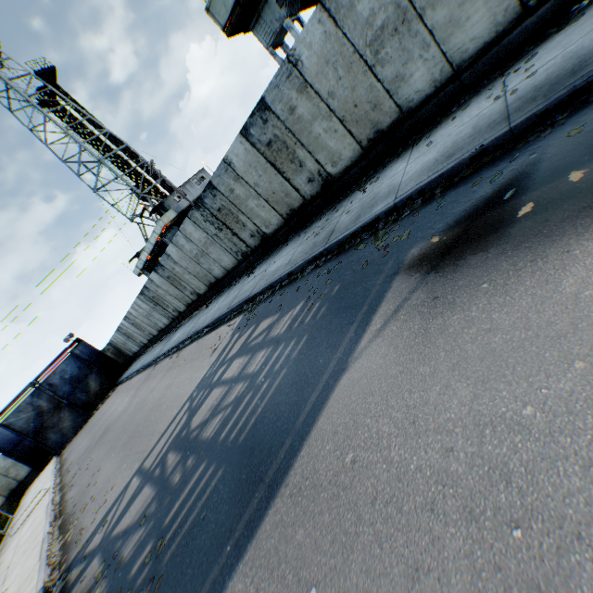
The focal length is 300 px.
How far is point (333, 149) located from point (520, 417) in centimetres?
790

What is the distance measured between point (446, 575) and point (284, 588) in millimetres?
1315

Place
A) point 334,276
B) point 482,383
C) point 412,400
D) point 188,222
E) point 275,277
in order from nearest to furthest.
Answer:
point 482,383, point 412,400, point 334,276, point 275,277, point 188,222

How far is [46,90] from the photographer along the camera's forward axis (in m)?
29.6

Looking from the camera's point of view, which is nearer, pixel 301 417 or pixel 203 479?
pixel 301 417

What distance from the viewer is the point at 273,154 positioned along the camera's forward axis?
890 centimetres

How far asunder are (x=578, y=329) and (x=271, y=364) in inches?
163

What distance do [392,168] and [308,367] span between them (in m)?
5.32

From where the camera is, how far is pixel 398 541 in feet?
6.22

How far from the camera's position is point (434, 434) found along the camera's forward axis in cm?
219

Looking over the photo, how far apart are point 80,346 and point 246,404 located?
115ft

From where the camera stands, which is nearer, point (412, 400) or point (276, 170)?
point (412, 400)

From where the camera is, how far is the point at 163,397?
10.2 metres

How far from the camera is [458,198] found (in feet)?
13.7

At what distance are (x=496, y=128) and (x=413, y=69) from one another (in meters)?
3.11

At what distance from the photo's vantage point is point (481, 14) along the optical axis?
5.36 m

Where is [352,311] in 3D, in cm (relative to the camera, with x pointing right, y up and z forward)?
(81, -22, 430)

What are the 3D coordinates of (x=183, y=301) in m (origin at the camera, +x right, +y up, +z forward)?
(-6.97, -0.32, 18.36)

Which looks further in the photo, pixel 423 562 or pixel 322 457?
pixel 322 457

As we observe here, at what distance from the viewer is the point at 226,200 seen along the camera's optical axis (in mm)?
10969

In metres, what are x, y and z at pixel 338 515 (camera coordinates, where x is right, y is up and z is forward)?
(0.33, -1.72, 2.33)

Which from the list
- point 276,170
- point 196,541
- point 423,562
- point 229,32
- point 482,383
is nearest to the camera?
point 423,562

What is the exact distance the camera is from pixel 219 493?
3.78m
